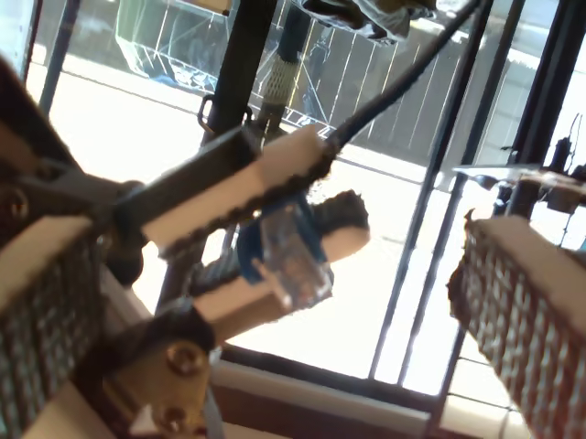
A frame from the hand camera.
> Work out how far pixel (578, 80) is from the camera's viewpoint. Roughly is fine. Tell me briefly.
Depth: 2.0 m.
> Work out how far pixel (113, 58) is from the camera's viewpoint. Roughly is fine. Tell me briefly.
Depth: 2.7 m.
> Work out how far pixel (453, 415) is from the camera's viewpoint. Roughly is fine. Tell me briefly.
Depth: 2.3 m.
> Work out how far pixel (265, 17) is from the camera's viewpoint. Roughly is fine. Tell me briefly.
Depth: 2.2 m.
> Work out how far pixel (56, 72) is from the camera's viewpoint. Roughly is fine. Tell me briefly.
Depth: 2.3 m.
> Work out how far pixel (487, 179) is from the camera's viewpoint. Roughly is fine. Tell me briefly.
Depth: 2.0 m.
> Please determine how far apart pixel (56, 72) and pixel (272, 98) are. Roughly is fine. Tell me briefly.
About 0.9 m.
